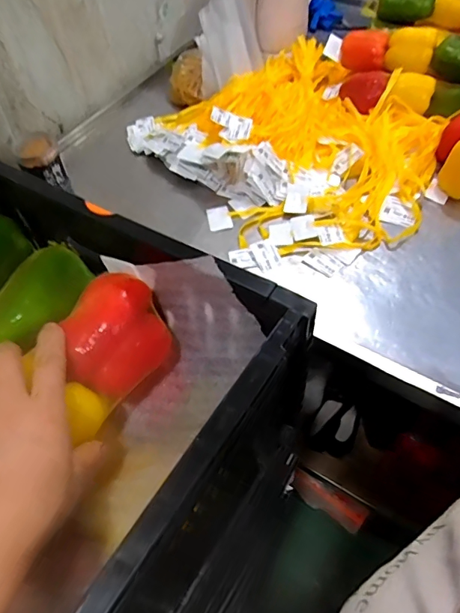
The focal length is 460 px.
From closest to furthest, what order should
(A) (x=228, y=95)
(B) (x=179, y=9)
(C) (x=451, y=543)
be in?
(C) (x=451, y=543)
(A) (x=228, y=95)
(B) (x=179, y=9)

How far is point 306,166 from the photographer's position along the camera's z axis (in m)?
0.921

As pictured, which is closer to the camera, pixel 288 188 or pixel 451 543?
pixel 451 543

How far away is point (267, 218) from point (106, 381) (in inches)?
22.20

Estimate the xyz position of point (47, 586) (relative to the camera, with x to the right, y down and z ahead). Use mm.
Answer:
(-135, 206, 319)

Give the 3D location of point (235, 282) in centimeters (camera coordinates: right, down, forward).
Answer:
(0.3, -1.6, 32.1)

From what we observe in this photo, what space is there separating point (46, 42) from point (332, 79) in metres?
0.610

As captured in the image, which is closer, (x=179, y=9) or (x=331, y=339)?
(x=331, y=339)

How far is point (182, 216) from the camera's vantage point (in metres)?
0.860

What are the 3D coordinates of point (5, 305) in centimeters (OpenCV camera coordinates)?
(-19.7, 0.0, 39.5)

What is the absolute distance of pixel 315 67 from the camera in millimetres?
1071

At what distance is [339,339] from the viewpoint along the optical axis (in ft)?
2.190

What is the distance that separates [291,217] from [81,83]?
573mm

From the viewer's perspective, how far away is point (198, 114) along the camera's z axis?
0.975 meters

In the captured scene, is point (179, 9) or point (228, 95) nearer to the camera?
point (228, 95)

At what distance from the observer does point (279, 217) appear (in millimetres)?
851

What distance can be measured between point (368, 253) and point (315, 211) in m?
0.122

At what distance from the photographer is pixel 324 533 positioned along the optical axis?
122.2 cm

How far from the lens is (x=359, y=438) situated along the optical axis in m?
1.143

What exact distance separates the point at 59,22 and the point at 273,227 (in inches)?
23.22

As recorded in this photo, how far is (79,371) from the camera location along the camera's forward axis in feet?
1.115

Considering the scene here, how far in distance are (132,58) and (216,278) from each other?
3.260 feet

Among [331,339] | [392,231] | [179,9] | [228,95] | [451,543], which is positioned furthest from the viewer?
[179,9]
